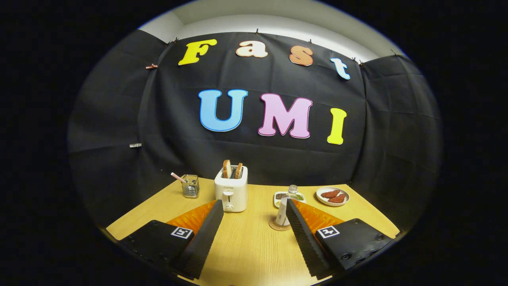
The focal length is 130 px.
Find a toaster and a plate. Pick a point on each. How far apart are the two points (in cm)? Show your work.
Toaster: at (230, 187), depth ≈ 42.2 cm
Plate: at (327, 189), depth ≈ 64.9 cm
Offset across the image ≈ 51.6 cm
Depth offset = 64.9 - 42.2 = 22.7 cm
Straight-line distance = √(offset across the image² + depth offset²) = √(51.6² + 22.7²) = 56.4 cm
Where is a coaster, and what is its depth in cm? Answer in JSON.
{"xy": [274, 225], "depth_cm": 39.0}
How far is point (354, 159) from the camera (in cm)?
89.4
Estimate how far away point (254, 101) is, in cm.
74.5
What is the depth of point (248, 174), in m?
0.813
